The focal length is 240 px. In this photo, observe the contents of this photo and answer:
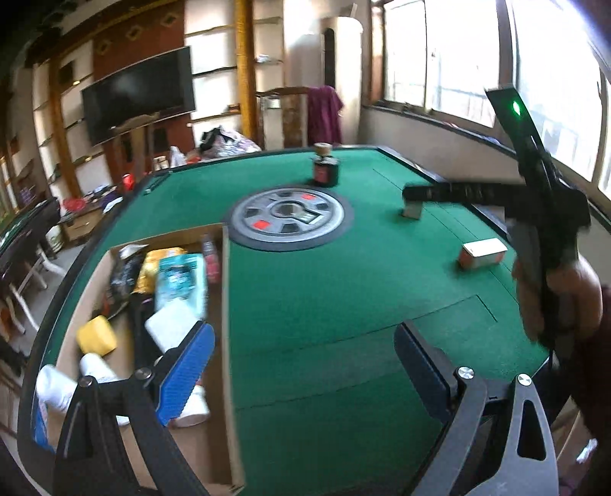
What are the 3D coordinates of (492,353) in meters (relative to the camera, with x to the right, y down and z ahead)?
(0.202, 0.104, 0.175)

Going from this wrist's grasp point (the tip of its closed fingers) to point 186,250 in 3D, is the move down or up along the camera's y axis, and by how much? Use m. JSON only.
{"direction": "up", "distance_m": 0.044}

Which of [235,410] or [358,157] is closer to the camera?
[235,410]

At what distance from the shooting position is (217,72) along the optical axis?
5.136ft

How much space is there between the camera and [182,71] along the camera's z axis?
1364mm

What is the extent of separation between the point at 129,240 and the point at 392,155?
777 millimetres

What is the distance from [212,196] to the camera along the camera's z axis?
0.471m

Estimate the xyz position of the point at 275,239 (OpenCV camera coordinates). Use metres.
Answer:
(-0.043, -0.025, 0.337)

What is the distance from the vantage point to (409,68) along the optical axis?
1323mm

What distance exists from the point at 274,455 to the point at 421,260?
0.290 metres

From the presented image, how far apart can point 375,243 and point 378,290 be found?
0.092m

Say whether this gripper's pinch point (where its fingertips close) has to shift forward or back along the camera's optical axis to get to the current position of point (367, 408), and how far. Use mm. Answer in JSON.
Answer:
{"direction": "forward", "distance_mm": 27}

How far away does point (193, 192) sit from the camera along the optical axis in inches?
19.72

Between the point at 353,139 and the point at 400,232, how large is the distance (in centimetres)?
190.6

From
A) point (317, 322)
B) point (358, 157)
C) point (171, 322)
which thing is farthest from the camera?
point (358, 157)

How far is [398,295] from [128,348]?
1.006 ft

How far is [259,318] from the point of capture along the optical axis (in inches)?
9.17

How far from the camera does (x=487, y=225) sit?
37.5cm

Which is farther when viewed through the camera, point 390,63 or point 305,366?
point 390,63

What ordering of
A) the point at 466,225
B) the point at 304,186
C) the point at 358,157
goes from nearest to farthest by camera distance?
the point at 466,225 < the point at 304,186 < the point at 358,157

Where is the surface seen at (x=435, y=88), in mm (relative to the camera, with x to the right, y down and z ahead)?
(931, -1205, 1159)

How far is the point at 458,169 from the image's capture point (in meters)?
1.105

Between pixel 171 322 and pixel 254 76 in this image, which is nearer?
pixel 171 322

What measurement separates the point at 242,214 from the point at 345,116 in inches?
72.28

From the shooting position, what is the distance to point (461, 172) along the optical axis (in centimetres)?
109.2

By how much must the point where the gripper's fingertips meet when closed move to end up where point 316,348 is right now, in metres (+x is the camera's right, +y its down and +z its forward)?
(0.010, 0.050, 0.075)

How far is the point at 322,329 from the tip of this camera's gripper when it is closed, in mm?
99
